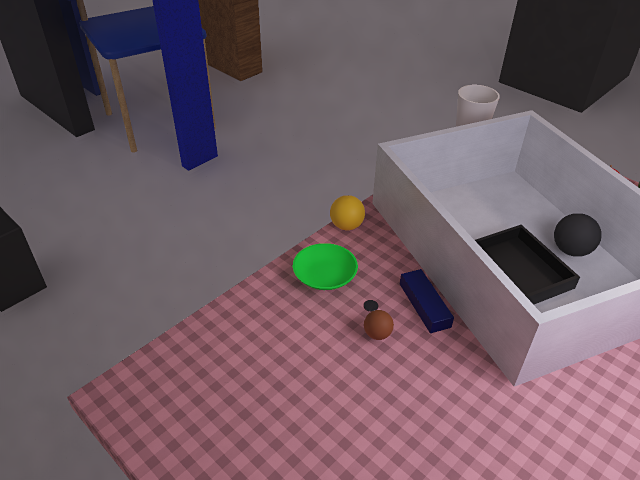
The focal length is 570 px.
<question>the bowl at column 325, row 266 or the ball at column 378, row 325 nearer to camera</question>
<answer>the ball</answer>
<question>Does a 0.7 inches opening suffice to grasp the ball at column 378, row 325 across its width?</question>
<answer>no</answer>
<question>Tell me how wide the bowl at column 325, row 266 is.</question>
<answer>approx. 3.7 inches</answer>
